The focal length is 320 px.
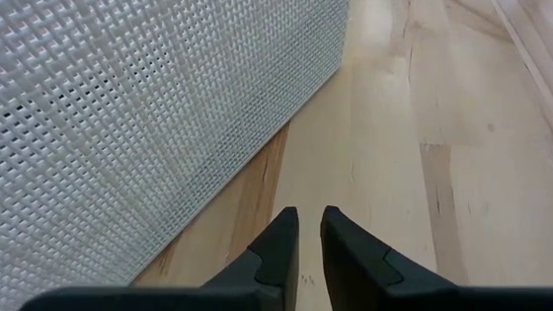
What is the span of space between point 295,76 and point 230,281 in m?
0.183

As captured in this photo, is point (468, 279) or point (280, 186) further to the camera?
point (280, 186)

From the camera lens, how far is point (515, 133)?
21.4 centimetres

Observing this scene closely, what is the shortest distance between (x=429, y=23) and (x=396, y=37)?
41 mm

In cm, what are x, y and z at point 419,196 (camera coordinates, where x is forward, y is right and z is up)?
(19.1, 8.6, -2.5)

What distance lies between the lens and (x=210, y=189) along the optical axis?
200 mm

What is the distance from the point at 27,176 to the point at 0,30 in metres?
0.046

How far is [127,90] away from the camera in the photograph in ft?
0.400

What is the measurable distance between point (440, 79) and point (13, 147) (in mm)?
276

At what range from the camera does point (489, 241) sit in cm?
16.9

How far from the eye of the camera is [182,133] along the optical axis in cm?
15.6

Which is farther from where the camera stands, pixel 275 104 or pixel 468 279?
pixel 275 104

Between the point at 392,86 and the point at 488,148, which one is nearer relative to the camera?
the point at 488,148

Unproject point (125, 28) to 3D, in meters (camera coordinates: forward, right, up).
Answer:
(0.111, -0.052, 0.044)

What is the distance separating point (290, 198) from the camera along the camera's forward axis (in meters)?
0.202

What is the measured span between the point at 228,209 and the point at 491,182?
0.535ft

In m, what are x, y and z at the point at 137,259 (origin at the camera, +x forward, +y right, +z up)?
(0.172, -0.075, -0.056)

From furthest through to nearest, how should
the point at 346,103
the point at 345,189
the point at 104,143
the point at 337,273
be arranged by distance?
the point at 346,103
the point at 345,189
the point at 104,143
the point at 337,273

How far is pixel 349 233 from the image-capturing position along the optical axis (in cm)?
8.3

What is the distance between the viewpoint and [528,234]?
0.168 meters

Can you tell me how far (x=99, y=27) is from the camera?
0.341 ft

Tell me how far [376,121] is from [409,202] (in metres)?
0.072

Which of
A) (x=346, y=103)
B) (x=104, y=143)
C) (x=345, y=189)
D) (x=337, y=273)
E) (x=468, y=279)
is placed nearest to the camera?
(x=337, y=273)
